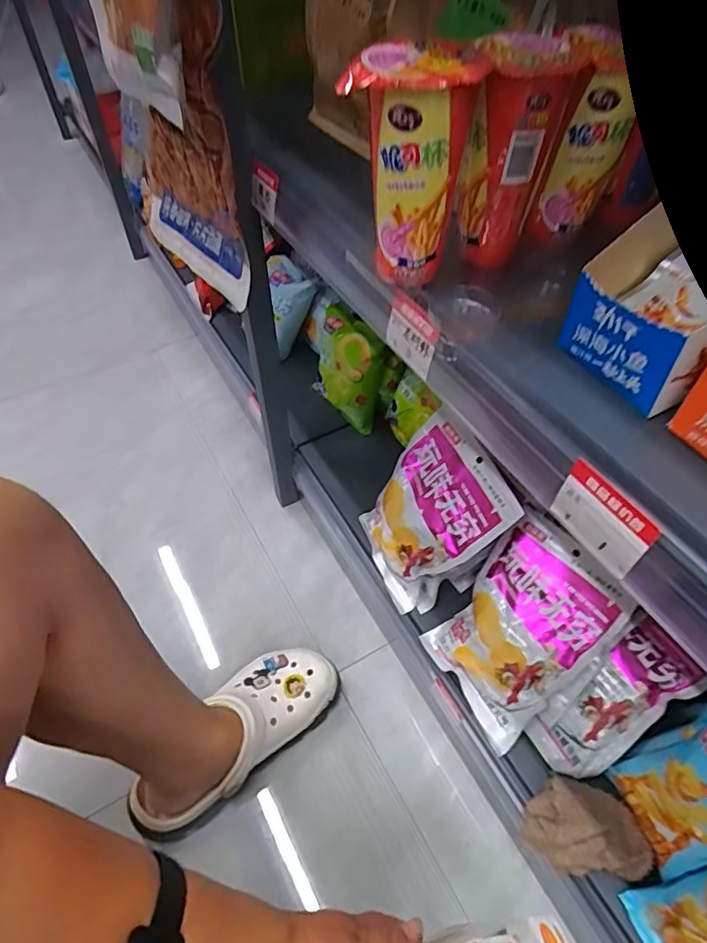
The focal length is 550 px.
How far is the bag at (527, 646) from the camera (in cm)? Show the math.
Endpoints: (597, 561), (463, 695)
Physical size ≈ 20.1 cm
Apparent size = sqrt((597 - 463)^2 + (695 - 561)^2) = 190 px
Depth = focal length * physical size / apparent size = 550 * 20.1 / 190 = 58.2 cm
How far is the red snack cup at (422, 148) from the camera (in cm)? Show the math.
Endpoints: (448, 44), (386, 282)
Physical size ≈ 14.1 cm
Apparent size = sqrt((448 - 386)^2 + (282 - 44)^2) = 246 px
Depth = focal length * physical size / apparent size = 550 * 14.1 / 246 = 31.5 cm
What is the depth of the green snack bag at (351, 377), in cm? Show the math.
Endpoints: (330, 303), (367, 435)
Physical size ≈ 20.6 cm
Apparent size = sqrt((367 - 330)^2 + (435 - 303)^2) = 137 px
Depth = focal length * physical size / apparent size = 550 * 20.6 / 137 = 82.7 cm
